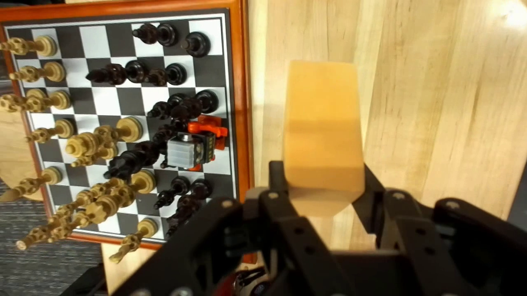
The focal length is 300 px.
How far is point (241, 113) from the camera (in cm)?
39.3
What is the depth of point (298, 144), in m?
0.15
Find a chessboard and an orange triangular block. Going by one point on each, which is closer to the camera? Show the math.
Chessboard: pixel (242, 103), depth ≈ 38.8 cm
Orange triangular block: pixel (324, 119), depth ≈ 15.6 cm
Depths: 15.6 < 38.8
Answer: orange triangular block
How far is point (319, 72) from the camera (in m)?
0.17
